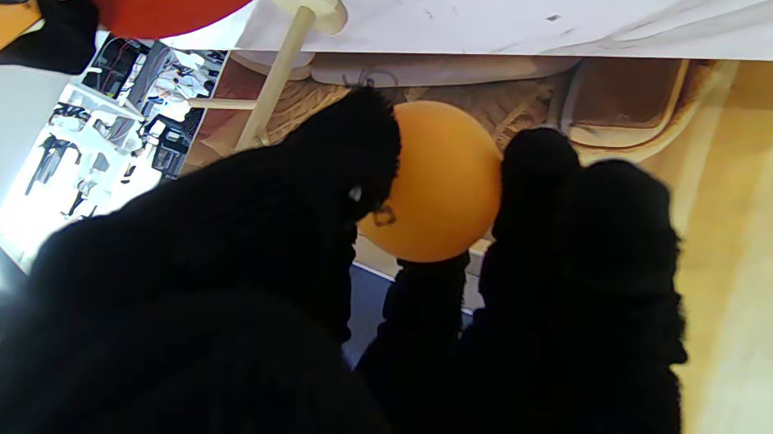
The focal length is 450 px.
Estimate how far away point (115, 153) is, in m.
2.814
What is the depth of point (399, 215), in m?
0.108
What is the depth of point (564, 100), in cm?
52.7
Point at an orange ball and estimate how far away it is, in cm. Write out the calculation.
Pixel: (435, 217)
Endpoints: (415, 261), (461, 110)
Size in pixels = sqrt((461 - 415)**2 + (261 - 110)**2) = 158 px
True size ~ 4.0 cm
Depth = focal length * true size / size in pixels = 450 * 4.0 / 158 = 11.4 cm
